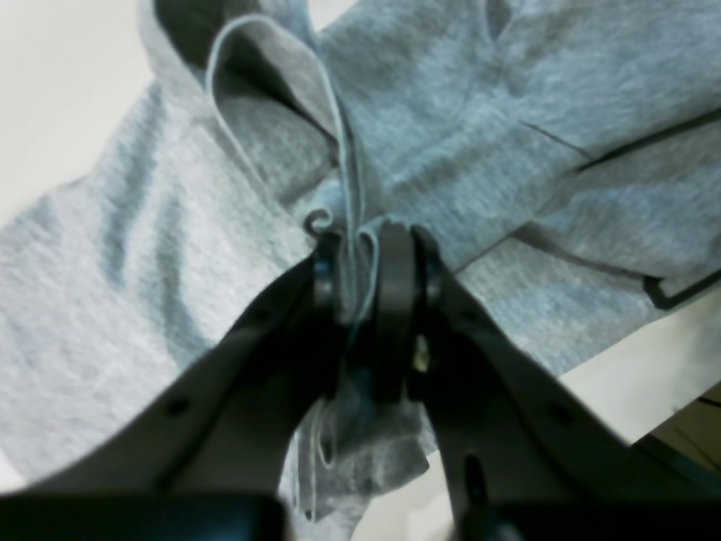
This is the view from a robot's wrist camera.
(1) Say which is more distant from the camera: point (583, 424) or point (598, 25).
Solution: Point (598, 25).
(2) Say the depth of point (271, 130). (Unit: cm) Round it.
Solution: About 14 centimetres.
(3) What is the distance between the camera and point (502, 123) in cm? Round it.
Solution: About 14 centimetres.
